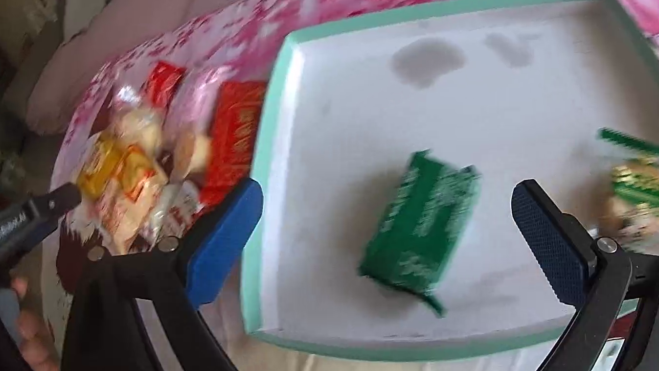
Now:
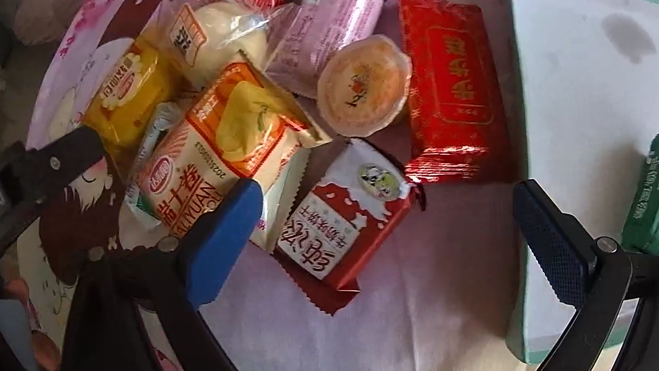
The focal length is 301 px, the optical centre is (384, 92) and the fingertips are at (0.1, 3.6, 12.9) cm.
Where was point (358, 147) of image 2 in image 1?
[185, 185]
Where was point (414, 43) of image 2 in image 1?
[219, 119]
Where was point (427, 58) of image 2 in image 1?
[224, 129]
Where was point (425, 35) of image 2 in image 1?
[227, 112]
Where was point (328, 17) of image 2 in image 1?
[179, 112]
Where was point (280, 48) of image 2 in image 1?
[163, 132]
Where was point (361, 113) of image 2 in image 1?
[183, 165]
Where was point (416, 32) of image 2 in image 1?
[222, 111]
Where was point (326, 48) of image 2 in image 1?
[178, 130]
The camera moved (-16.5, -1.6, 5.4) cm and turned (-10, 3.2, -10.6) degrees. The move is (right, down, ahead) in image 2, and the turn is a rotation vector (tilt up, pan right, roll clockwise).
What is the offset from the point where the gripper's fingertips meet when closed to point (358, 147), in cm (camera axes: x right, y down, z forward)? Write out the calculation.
Same point in image 1: (185, 185)
Lens distortion: too large to triangulate
Depth ≈ 13.7 cm
Right of the camera = (x − centre x) × depth / focal length = (358 − 384) × 13.7 / 301 = -1.2 cm
Down from the camera = (y − centre y) × depth / focal length = (147 − 92) × 13.7 / 301 = 2.5 cm
From the fingertips = (right, down, depth) − fingertips = (-1.2, 2.5, 13.7) − (0.1, 3.6, 12.9) = (-1.3, -1.1, 0.8) cm
Between the fingers? maybe
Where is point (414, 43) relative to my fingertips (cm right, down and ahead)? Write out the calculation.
Same point in image 1: (219, 119)
Lens distortion: too large to triangulate
Depth ≈ 16.0 cm
Right of the camera = (x − centre x) × depth / focal length = (414 − 384) × 16.0 / 301 = 1.6 cm
Down from the camera = (y − centre y) × depth / focal length = (43 − 92) × 16.0 / 301 = -2.6 cm
From the fingertips = (right, down, depth) − fingertips = (1.6, -2.6, 16.0) − (0.1, 3.6, 12.9) = (1.5, -6.2, 3.1) cm
Between the fingers? no
